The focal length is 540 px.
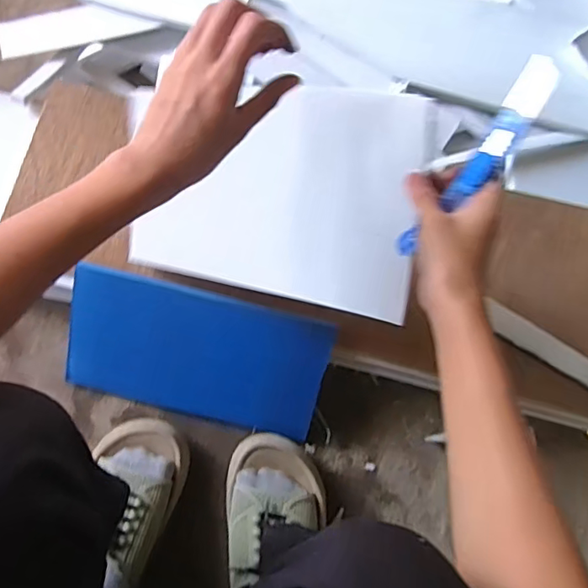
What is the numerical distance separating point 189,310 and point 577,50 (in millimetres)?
579

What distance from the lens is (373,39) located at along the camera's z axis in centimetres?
74.6

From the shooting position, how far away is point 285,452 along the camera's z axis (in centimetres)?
61.3

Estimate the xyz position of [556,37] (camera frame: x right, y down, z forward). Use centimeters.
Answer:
(32.8, -32.8, 69.7)

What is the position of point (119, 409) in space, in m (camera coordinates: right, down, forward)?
(-0.209, 0.134, 0.630)

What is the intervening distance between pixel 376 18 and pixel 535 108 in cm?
42.9

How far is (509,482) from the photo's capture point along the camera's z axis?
0.346m

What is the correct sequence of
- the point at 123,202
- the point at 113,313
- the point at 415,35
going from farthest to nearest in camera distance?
the point at 415,35
the point at 113,313
the point at 123,202

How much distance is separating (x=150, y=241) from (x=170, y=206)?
0.148ft

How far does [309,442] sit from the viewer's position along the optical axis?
0.645 m

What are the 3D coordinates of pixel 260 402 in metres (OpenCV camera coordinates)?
(-0.043, 0.120, 0.631)

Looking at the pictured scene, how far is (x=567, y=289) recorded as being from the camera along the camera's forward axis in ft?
2.105

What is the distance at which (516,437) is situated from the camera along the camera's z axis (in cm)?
35.6

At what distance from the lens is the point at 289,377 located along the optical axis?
0.610 m

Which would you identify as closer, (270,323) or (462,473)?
(462,473)

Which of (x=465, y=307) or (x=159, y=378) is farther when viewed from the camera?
(x=159, y=378)

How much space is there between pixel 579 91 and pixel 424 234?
423 mm

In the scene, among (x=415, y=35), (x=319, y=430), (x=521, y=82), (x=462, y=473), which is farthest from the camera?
(x=415, y=35)

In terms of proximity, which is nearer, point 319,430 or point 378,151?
point 378,151

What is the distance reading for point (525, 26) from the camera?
2.346ft

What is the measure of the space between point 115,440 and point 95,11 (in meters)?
0.553

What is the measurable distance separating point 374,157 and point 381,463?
0.370 meters

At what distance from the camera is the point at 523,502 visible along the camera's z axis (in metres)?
0.339
